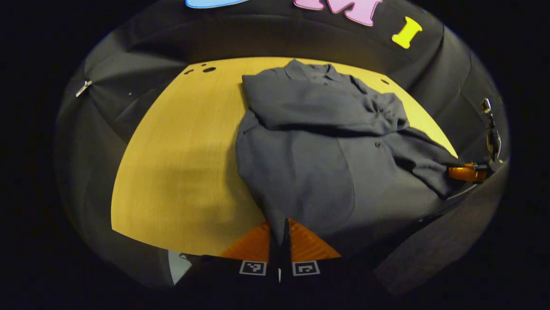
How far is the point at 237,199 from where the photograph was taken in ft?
0.67

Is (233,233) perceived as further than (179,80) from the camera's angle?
No

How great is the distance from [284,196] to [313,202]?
0.127 feet

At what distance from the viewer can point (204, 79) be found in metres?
0.43

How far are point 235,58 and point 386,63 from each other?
0.75 m

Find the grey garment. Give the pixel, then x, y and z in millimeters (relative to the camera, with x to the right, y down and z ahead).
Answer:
(319, 160), at (68, 10, 225)

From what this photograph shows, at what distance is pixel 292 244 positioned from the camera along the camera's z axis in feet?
0.32

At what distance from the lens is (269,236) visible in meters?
0.11

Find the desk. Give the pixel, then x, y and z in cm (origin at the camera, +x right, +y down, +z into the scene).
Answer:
[176, 170], at (-17.2, 3.0, 22.6)

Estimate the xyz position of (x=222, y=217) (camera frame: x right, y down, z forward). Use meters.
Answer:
(-0.073, 0.097, 0.185)

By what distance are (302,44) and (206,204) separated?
2.346 ft

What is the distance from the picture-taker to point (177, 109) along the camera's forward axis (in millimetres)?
325

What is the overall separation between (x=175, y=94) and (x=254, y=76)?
0.27 metres

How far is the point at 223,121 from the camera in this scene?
298 millimetres

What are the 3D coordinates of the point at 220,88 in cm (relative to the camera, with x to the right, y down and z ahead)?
(-15.8, -21.6, 38.5)

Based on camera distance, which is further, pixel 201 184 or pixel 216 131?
pixel 216 131

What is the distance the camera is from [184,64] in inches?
19.82

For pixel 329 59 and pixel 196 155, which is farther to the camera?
pixel 329 59

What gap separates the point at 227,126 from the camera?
0.947 feet
